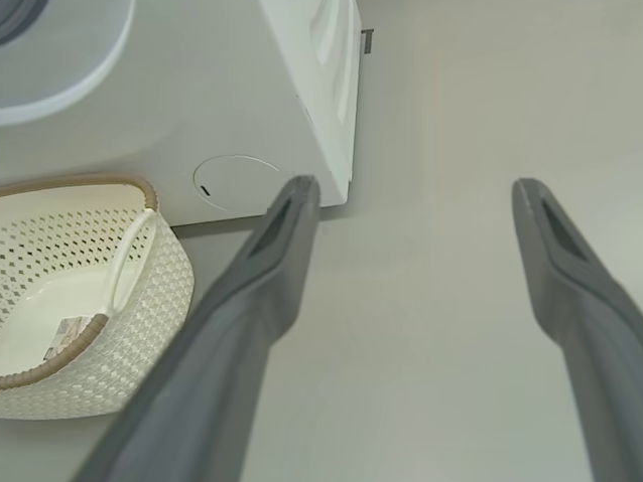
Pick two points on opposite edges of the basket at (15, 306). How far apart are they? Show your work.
Actual size ≈ 24.4 cm
Opposite edges: (15, 186), (15, 418)
Size in the image = 418 - 186 = 232 px
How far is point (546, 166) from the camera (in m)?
0.642
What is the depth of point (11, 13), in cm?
42.7
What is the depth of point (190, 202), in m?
0.588
